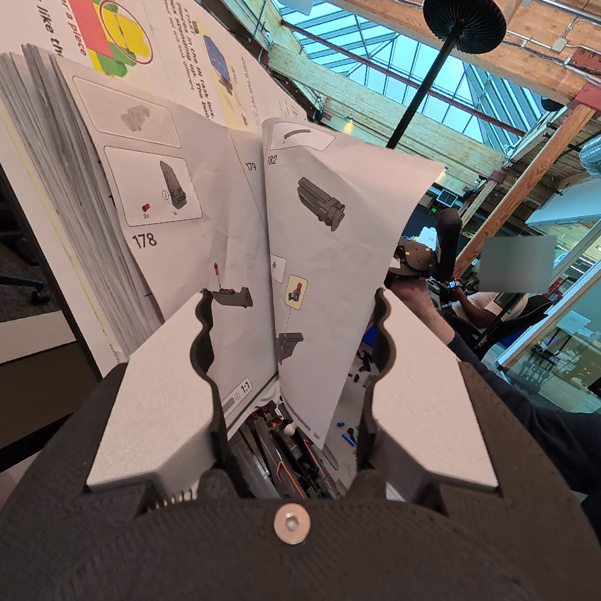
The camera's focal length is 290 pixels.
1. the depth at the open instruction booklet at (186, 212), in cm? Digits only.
17.2
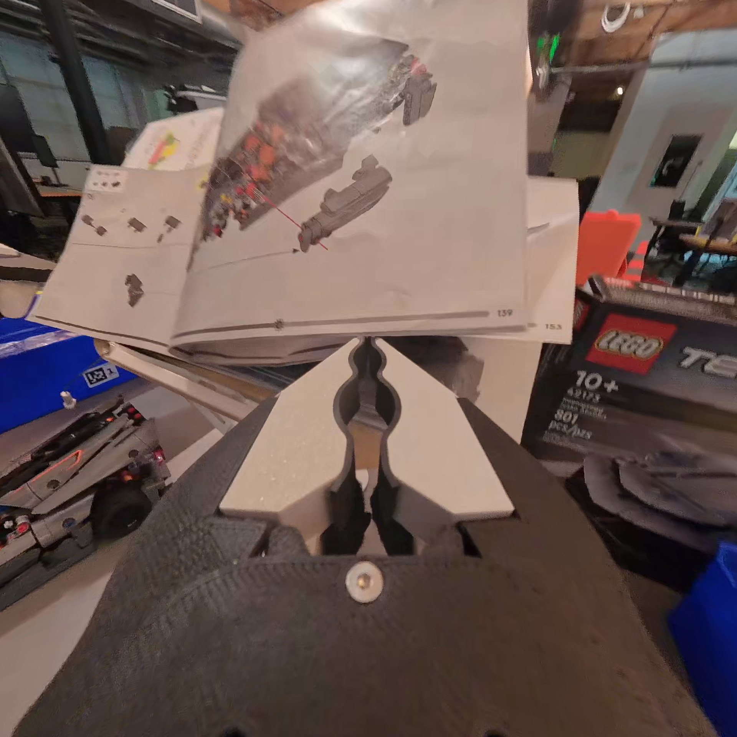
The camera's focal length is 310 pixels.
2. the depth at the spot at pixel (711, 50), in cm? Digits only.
473.1
